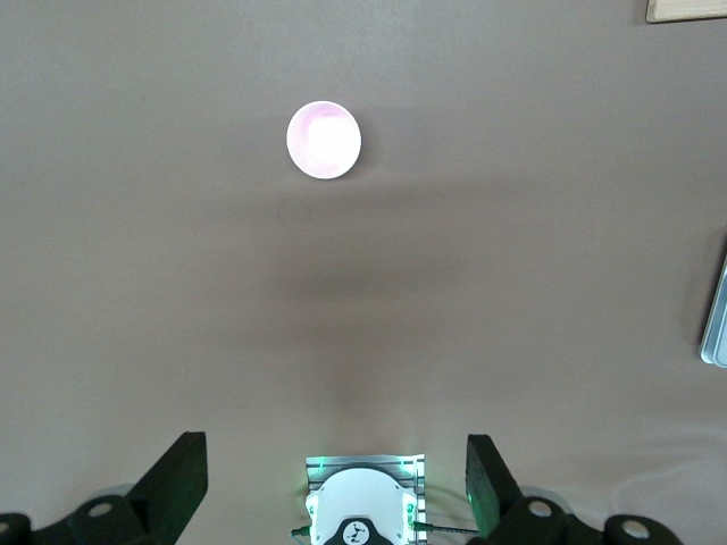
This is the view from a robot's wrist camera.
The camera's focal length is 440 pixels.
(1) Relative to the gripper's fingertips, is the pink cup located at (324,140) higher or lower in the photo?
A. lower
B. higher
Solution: B. higher
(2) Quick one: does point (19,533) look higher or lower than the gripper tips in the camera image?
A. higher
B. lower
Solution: B. lower
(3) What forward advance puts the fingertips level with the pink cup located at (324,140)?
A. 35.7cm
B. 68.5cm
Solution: A. 35.7cm
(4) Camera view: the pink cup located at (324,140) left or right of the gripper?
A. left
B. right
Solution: A. left
